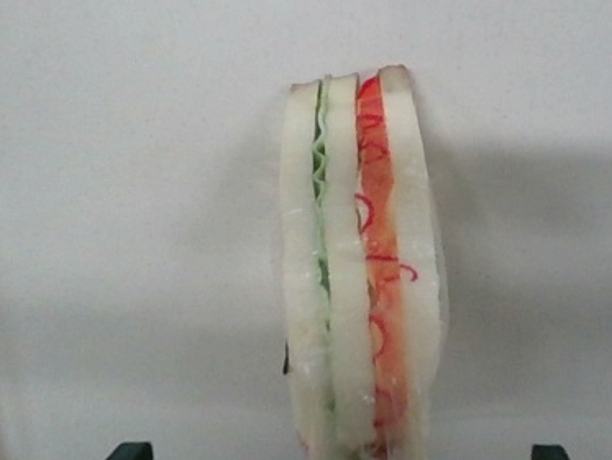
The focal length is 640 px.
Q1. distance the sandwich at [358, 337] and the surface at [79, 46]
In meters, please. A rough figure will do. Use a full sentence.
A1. The distance from the sandwich at [358, 337] to the surface at [79, 46] is 0.16m.

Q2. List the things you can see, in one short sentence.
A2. I can see a wrapped sandwich, a pale surface and two dark gripper tips.

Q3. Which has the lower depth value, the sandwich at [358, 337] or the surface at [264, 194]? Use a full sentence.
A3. Weighing the sandwich at [358, 337] against the surface at [264, 194] for camera distance, the nearer is the sandwich at [358, 337].

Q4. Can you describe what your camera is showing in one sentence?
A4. A sandwich in clear wrapping, with white bread, a green layer and a reddish-orange layer, is on a plain pale surface, with two dark tips poking in at the bottom edge of the view.

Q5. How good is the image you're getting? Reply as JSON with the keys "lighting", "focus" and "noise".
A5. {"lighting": "dim and soft, with faint shadows", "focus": "slightly soft", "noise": "grainy"}

